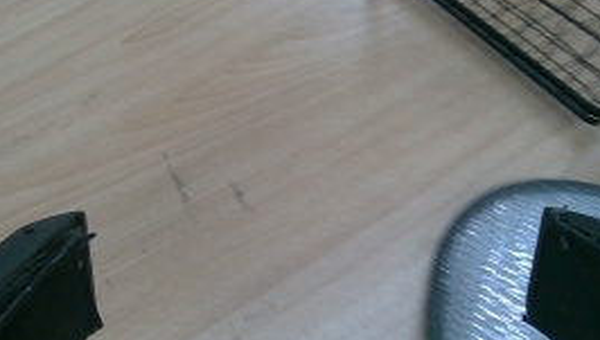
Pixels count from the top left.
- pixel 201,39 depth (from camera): 255 mm
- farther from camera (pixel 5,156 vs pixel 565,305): pixel 5,156
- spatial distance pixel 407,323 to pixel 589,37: 152 mm
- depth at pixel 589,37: 226 mm
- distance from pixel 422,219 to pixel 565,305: 101 mm
